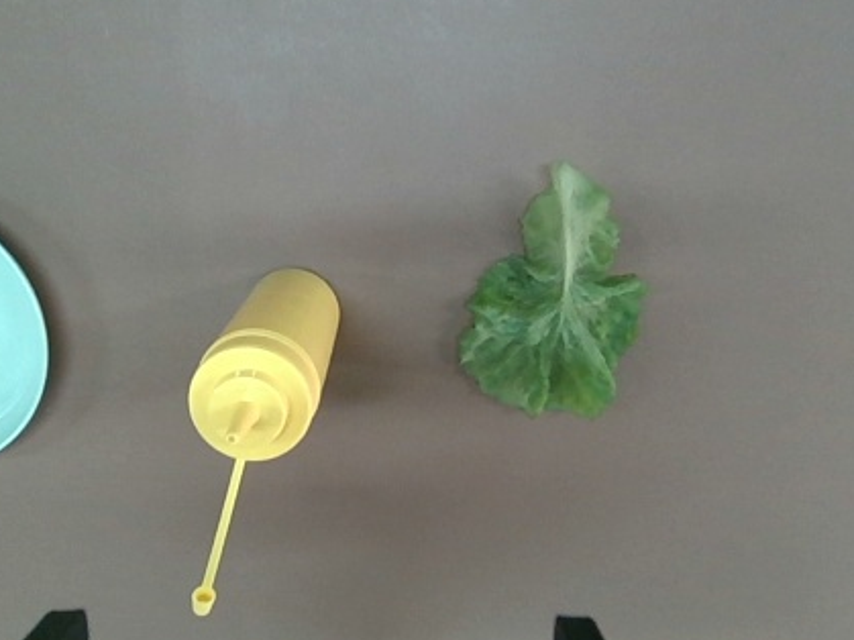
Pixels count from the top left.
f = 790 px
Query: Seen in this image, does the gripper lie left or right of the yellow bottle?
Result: Right
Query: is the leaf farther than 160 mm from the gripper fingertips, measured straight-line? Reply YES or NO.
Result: YES
